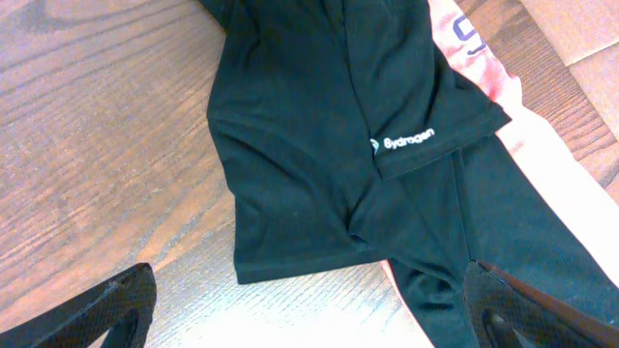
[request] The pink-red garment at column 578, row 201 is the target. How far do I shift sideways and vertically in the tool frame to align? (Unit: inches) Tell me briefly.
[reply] It's 11.4 inches to the right and 3.8 inches down.
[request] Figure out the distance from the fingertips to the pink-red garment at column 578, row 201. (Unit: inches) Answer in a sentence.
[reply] The distance from the fingertips to the pink-red garment at column 578, row 201 is 14.9 inches.
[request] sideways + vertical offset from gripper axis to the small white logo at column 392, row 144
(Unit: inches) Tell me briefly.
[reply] Shift 3.2 inches to the right and 1.2 inches down.
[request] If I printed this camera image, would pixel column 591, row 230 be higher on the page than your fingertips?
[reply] Yes.
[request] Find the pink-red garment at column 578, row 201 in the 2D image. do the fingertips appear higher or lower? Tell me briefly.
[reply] In the 2D image, the fingertips appear lower than the pink-red garment at column 578, row 201.
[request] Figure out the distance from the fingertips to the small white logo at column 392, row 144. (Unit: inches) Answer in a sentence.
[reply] The distance from the fingertips to the small white logo at column 392, row 144 is 9.1 inches.
